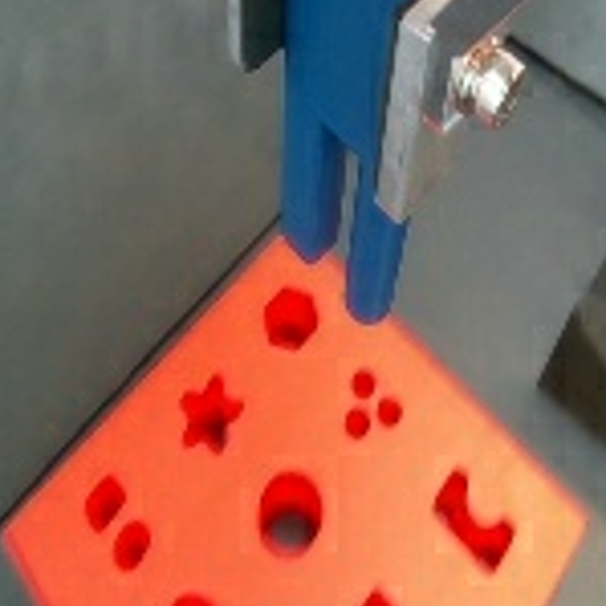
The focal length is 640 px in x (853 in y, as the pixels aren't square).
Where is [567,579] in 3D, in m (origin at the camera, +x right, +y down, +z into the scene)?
(0.161, 0.125, 0.399)

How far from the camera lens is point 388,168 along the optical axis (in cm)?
13.0

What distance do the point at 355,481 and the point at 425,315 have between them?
5.51 inches

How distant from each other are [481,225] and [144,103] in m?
0.271

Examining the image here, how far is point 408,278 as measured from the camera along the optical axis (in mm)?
488

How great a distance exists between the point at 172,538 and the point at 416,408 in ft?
0.497

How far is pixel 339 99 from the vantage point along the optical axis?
149 mm

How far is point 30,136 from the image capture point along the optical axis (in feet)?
1.294

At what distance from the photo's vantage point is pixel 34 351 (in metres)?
0.406

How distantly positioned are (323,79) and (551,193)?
0.426m

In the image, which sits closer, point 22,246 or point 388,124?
point 388,124

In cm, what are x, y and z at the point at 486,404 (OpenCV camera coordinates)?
(12.6, 5.2, 44.6)

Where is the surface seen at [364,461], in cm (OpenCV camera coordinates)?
(3.5, 6.8, 37.4)

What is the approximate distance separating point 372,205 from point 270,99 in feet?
1.125

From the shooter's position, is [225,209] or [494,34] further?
[225,209]

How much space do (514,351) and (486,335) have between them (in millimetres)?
21

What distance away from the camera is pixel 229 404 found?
0.391 metres

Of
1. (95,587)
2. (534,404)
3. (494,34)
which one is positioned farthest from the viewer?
(534,404)

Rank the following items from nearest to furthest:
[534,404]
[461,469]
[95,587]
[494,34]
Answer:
[494,34], [95,587], [461,469], [534,404]

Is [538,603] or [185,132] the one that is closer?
[538,603]

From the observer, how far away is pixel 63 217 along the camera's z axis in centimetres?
41.0

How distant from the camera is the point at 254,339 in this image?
40.6cm

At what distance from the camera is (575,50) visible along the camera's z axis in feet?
1.859
